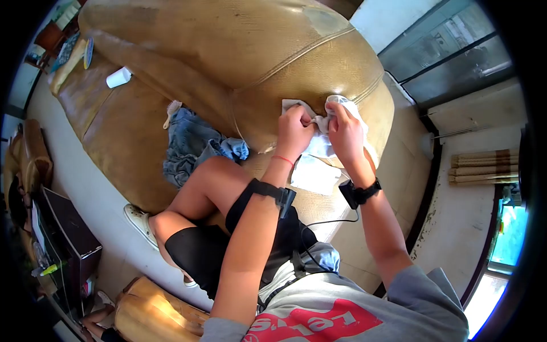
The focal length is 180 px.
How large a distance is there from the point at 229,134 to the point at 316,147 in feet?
1.097

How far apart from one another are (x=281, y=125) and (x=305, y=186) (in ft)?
0.992

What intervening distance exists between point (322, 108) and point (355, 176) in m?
0.174

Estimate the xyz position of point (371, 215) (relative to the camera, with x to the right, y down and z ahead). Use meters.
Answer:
(0.221, 0.098, 0.312)

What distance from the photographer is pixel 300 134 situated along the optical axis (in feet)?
1.170

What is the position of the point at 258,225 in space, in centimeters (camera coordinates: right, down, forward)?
(-1.6, 10.4, 30.7)

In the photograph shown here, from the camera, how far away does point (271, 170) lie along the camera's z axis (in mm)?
348

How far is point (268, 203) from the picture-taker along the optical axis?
323 millimetres

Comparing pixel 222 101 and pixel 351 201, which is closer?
pixel 351 201

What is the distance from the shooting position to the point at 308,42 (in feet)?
1.021

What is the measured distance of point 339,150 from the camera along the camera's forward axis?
0.338 m

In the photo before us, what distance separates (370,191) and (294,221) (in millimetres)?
250

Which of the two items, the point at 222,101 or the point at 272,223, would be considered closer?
the point at 272,223

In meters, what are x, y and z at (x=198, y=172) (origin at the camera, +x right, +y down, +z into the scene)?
(-0.197, 0.011, 0.474)

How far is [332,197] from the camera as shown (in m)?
0.630

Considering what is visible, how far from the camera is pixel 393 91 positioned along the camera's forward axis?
4.131 feet

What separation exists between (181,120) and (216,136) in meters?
0.173

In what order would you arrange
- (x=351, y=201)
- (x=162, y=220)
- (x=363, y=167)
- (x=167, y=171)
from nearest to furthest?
(x=363, y=167) < (x=351, y=201) < (x=162, y=220) < (x=167, y=171)

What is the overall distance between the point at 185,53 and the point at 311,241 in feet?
2.306

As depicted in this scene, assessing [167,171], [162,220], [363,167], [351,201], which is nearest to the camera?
[363,167]

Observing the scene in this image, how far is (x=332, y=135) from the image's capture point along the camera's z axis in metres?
0.349

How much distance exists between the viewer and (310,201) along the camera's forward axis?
24.04 inches
